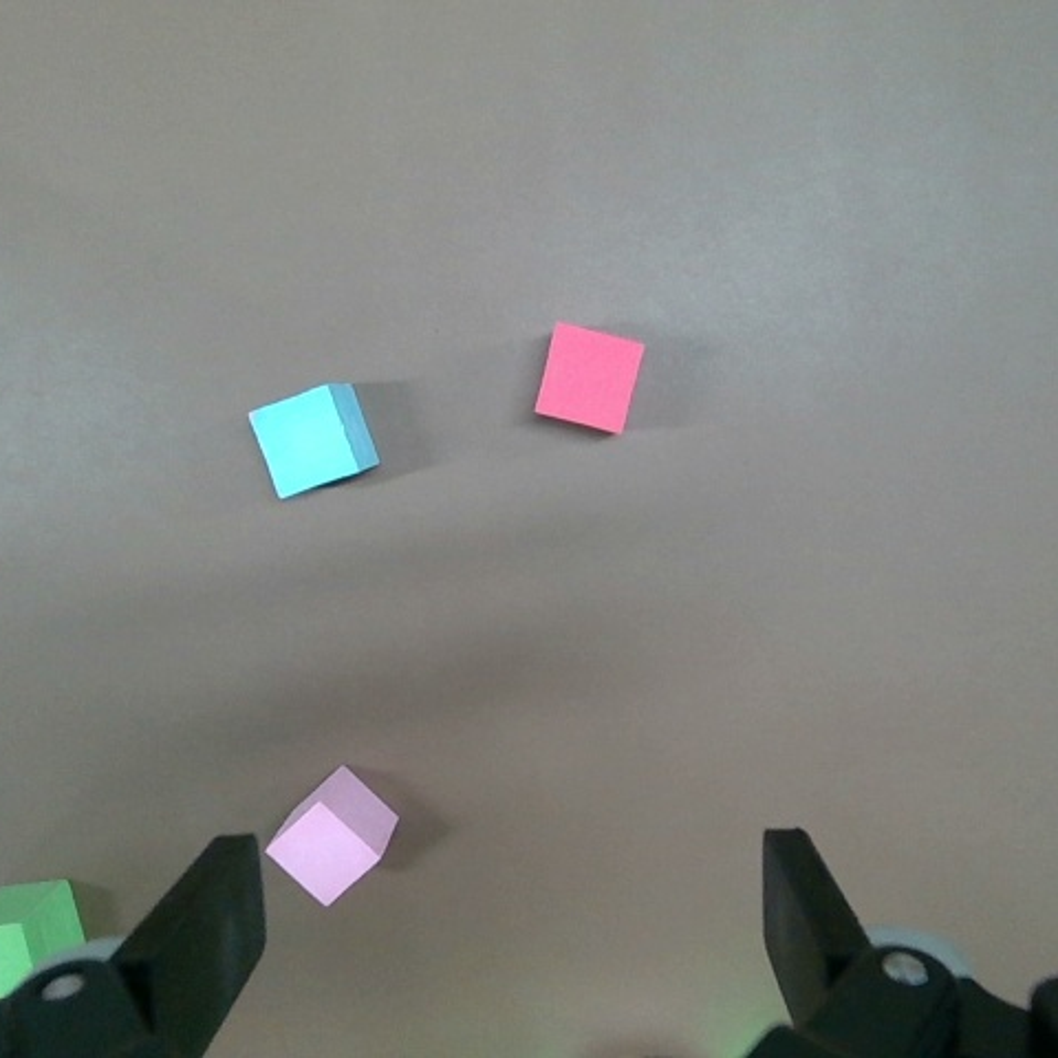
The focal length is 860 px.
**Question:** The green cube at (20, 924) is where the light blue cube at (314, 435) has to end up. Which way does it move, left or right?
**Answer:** Left

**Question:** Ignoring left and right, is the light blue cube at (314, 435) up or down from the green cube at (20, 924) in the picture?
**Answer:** Up

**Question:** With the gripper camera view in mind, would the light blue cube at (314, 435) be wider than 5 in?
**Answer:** Nope

